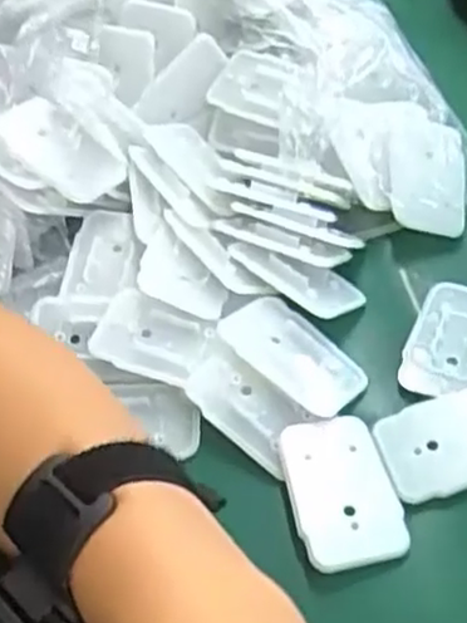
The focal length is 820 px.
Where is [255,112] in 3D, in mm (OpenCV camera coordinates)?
(13, -111, 465)

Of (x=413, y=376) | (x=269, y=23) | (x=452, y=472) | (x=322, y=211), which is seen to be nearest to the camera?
(x=452, y=472)

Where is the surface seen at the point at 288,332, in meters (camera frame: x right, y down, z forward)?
(0.027, 0.010, 0.395)

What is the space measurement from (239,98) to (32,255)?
0.144 m

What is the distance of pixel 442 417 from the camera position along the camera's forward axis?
0.357 m

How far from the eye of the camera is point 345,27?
1.520 ft

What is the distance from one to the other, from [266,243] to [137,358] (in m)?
0.088

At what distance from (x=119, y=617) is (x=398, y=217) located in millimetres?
257

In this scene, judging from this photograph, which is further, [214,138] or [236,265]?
[214,138]

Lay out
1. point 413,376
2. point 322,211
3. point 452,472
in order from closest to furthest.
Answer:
1. point 452,472
2. point 413,376
3. point 322,211

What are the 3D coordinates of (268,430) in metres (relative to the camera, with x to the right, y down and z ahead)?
(0.016, 0.053, 0.366)

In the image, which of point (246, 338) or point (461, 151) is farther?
point (461, 151)

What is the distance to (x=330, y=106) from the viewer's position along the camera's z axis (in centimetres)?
41.9

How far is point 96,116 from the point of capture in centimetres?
44.8

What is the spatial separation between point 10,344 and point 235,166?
0.181m

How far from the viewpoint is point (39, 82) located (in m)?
0.463

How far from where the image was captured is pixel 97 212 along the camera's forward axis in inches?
17.80

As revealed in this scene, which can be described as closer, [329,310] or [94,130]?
[329,310]

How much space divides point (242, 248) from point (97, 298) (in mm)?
77

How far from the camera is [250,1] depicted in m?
0.473

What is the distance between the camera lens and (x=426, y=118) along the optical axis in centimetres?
44.1

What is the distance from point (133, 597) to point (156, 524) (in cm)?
2.9

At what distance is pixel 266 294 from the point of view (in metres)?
0.407
